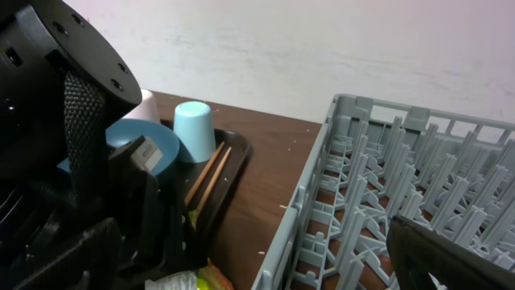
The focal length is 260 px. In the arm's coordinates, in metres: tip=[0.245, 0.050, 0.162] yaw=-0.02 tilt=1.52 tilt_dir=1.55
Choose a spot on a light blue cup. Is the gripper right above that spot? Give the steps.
Light blue cup: at (194, 128)
Where the gripper would land: below the picture
Offset right in the picture ≈ -0.092 m
Offset up in the picture ≈ 0.303 m
Picture right, in the arm's axes = (cos(yaw), sin(yaw)) = (cos(-0.02), sin(-0.02)) = (1.000, -0.020)
Picture up, in the arm's axes = (-sin(yaw), cos(yaw)) = (0.020, 1.000)
Move = offset right × picture right + offset up × picture up = -0.092 × (1.000, -0.020) + 0.303 × (0.020, 1.000) = (-0.086, 0.305) m
Target = tip + move = (0.245, 0.050) + (-0.086, 0.305) = (0.159, 0.355) m
Length of the move = √((-0.086)² + 0.305²) = 0.317 m
Lined up (within 0.02 m)? 0.317 ≥ 0.02, so no
